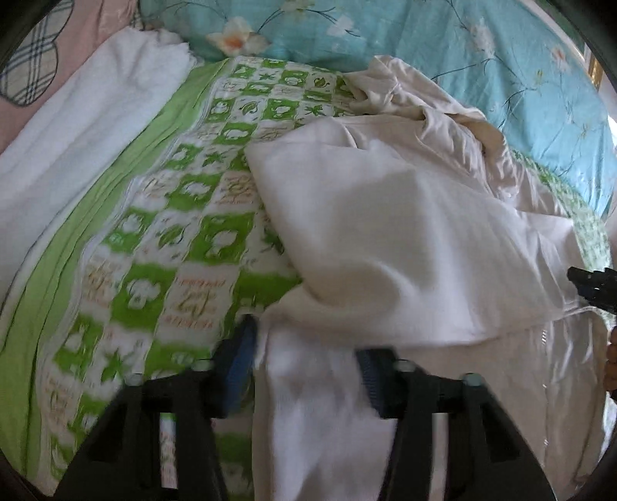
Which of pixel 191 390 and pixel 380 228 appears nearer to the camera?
pixel 191 390

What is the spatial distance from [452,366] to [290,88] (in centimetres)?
36.1

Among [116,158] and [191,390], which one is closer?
[191,390]

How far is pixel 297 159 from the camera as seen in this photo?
0.18 m

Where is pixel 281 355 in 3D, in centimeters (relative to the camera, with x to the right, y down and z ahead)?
(-1.0, 4.5, 10.6)

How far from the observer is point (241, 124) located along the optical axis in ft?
0.79

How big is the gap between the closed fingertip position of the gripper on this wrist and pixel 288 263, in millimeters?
42

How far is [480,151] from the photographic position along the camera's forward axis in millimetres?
241

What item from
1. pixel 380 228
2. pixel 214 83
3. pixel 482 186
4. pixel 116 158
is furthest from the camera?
pixel 214 83

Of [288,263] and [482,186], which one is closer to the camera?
[288,263]

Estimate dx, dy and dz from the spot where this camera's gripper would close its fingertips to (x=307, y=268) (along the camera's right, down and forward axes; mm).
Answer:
(3, -30, 1)

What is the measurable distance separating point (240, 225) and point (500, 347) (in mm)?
213

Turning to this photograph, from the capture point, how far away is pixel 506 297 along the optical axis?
0.434 feet

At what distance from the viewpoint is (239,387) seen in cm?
7.5

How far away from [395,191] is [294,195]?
3.01 inches

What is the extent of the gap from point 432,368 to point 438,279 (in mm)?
54

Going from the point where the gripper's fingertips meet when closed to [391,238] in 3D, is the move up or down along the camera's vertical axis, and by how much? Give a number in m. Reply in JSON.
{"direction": "up", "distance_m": 0.048}

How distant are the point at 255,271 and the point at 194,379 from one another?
8.8cm

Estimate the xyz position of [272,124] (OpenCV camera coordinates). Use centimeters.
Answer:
(-3.5, -15.6, 24.1)

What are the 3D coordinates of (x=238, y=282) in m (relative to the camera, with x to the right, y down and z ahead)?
(-0.040, 0.014, 0.144)

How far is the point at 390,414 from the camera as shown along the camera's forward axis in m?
0.06

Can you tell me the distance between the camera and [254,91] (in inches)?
10.27

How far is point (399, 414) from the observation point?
6.0cm

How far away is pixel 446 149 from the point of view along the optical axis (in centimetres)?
22.3

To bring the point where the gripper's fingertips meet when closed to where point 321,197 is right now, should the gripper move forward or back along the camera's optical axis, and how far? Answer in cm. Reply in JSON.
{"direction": "forward", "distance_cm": 3.3}

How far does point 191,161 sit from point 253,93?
5.72 inches

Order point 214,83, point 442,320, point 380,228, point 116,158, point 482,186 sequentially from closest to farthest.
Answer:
point 442,320 < point 380,228 < point 116,158 < point 482,186 < point 214,83
